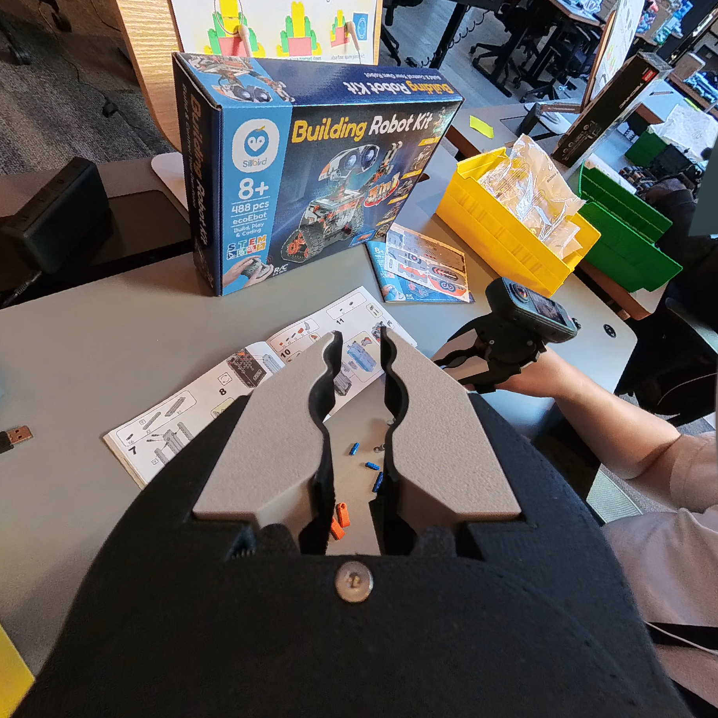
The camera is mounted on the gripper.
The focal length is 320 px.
Question: What's the z-distance of pixel (39,80) from the camera?
Answer: Roughly 1384 millimeters

Question: farther from camera: pixel (500,206) than pixel (8,96)?
Answer: Nope

Question: What's the depth to pixel (99,281)?
Answer: Roughly 362 millimeters

Question: Estimate the distance between the camera and pixel (199,421).
Answer: Roughly 327 millimeters

Question: How far does the camera sit from pixel (172,416)?
Answer: Roughly 322 millimeters

Question: What distance is there between pixel (500,206) and pixel (172,416)?
Answer: Roughly 602 millimeters

